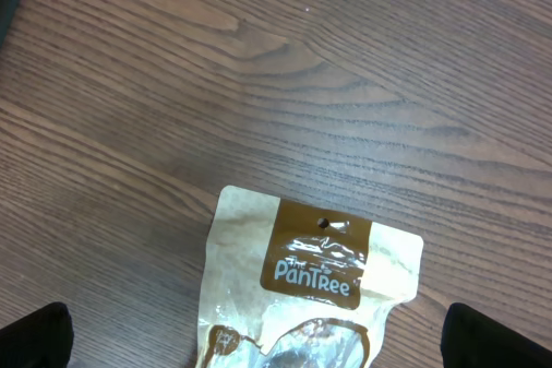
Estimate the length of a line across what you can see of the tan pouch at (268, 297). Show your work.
Actual size ≈ 13.2 cm
Endpoints: (201, 288), (386, 314)
Apparent size = sqrt((386 - 201)^2 + (314 - 288)^2) = 187 px
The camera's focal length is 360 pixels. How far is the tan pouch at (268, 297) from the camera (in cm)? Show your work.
Depth = focal length * actual size / apparent size = 360 * 13.2 / 187 = 25.4 cm
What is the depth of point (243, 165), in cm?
26.2
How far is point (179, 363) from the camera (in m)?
0.275
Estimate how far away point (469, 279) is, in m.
0.269
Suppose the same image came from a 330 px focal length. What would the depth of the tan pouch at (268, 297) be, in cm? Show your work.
Depth = focal length * actual size / apparent size = 330 * 13.2 / 187 = 23.3 cm
